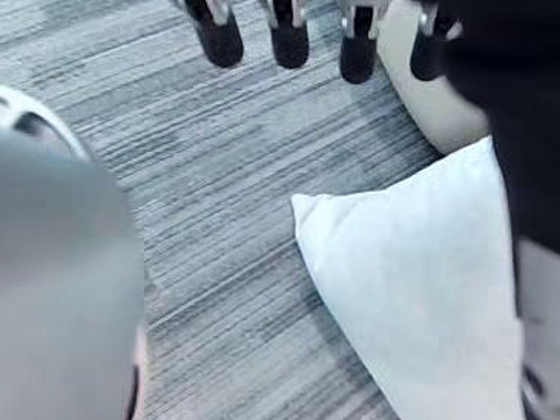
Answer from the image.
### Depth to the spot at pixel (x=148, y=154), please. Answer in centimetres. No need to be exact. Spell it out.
fifty-seven centimetres

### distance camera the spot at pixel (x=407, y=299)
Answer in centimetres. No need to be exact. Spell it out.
forty-two centimetres

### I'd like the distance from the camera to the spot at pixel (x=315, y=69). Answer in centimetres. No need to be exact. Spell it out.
sixty-three centimetres

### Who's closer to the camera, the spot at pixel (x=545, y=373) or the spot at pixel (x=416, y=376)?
the spot at pixel (x=545, y=373)

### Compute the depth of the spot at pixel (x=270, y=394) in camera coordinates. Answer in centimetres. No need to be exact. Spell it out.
fifty-five centimetres

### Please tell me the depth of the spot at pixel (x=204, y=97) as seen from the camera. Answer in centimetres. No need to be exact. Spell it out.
fifty-nine centimetres

